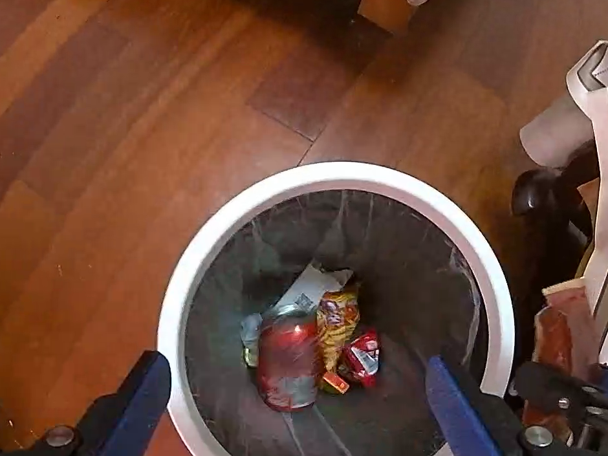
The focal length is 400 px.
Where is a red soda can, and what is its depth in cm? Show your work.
Pixel: (287, 349)
Endpoints: (258, 358), (319, 358)
Apparent span = 319 - 258 = 61 px
Real span ~ 6.3 cm
Depth = focal length * real span / apparent span = 400 * 6.3 / 61 = 41.3 cm
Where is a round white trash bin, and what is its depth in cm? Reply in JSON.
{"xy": [294, 183], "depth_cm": 25.4}
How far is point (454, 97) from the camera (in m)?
0.61
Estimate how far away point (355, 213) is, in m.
0.31
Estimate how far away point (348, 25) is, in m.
0.61
